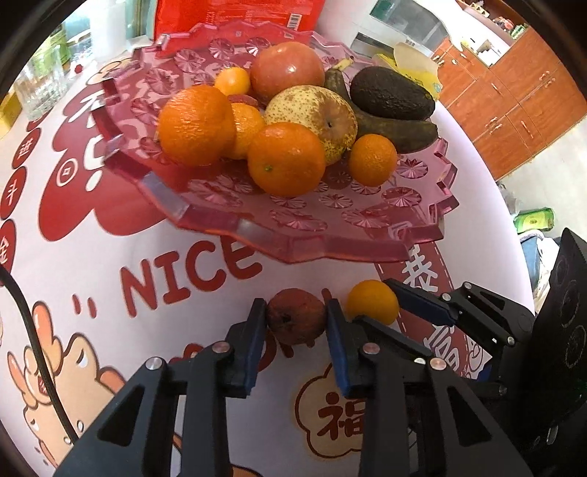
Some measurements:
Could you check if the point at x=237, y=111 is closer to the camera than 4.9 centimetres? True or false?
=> False.
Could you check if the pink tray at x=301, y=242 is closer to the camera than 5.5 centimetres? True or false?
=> False.
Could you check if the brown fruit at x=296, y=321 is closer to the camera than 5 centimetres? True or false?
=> False.
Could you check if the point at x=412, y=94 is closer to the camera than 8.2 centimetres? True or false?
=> False.
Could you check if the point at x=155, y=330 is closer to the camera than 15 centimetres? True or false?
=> True.
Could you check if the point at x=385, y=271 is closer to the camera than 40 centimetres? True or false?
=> True.
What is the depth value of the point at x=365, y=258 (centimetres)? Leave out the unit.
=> 8.6
